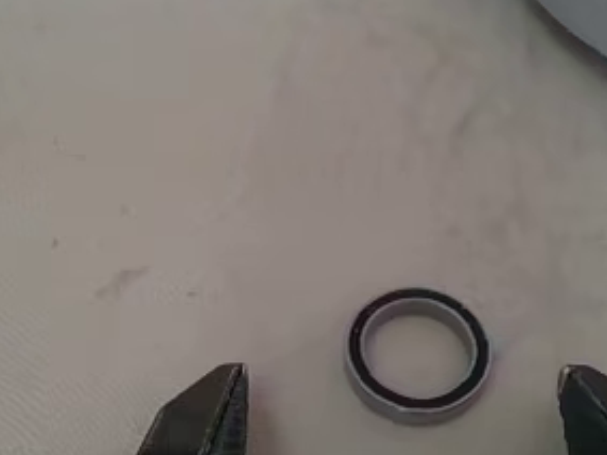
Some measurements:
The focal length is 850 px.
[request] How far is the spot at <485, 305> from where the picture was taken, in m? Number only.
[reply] 0.124
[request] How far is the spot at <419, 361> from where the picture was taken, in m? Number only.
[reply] 0.118
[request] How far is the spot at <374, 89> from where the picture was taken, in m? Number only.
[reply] 0.154
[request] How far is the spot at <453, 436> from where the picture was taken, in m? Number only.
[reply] 0.111
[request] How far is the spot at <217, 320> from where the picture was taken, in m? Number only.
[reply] 0.123
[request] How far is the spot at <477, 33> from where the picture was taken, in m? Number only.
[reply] 0.164
